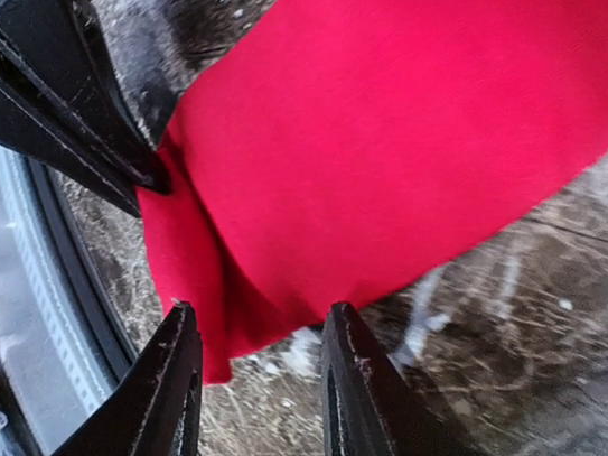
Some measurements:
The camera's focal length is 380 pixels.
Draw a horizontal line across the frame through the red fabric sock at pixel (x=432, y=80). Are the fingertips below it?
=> Yes.
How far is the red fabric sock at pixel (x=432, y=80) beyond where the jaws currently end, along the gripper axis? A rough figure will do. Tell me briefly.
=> 1 in.
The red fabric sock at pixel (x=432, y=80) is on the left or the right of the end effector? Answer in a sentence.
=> Pretty sure it's right.
